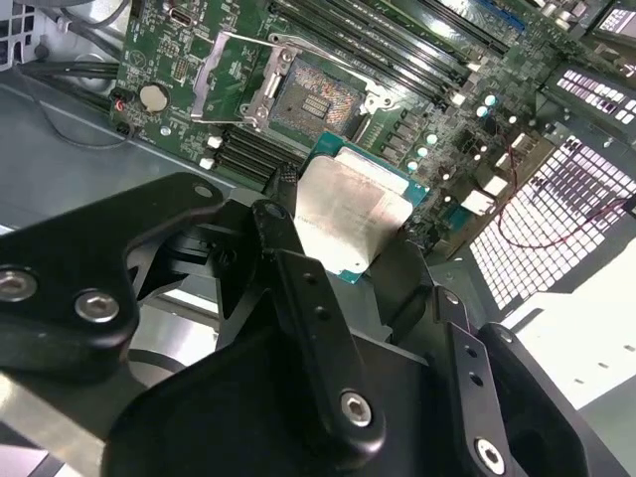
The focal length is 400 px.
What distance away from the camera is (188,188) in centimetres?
9.9

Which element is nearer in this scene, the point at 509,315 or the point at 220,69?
the point at 509,315

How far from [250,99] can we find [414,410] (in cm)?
27.4

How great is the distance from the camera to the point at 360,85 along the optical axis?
11.50 inches

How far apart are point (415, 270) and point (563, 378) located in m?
0.500

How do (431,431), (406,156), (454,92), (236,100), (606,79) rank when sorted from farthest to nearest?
(406,156) > (236,100) > (454,92) > (606,79) > (431,431)

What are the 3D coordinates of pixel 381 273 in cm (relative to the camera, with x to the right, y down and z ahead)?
(2.4, 1.4, 14.6)

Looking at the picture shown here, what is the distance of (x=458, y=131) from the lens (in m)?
0.312

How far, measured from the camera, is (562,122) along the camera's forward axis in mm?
283

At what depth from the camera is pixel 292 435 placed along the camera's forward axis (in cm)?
6.2

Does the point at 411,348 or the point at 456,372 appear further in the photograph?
the point at 411,348

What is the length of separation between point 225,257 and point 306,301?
0.036 meters

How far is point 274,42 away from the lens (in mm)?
276

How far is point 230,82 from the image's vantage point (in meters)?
0.295

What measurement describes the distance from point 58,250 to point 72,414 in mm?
28

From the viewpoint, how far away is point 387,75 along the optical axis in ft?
0.943

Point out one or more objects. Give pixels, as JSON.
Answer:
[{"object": "cpu cover", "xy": [206, 79]}, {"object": "thin wire lever", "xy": [340, 66]}]

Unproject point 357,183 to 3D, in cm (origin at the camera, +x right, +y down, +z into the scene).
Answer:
(1.4, -1.9, 13.9)
